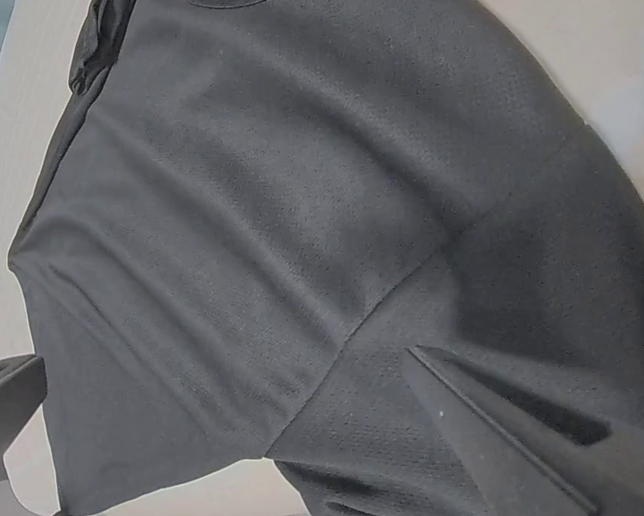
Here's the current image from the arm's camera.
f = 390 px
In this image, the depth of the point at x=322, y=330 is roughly 15.5 cm.
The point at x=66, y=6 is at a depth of 39.4 cm.
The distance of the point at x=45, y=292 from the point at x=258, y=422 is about 37.4 cm.
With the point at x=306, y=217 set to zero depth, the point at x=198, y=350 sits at 5.0 cm.
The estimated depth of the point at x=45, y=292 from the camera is 40.5 cm.
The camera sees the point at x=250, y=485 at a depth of 20.2 cm.
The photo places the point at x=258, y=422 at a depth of 18.3 cm.
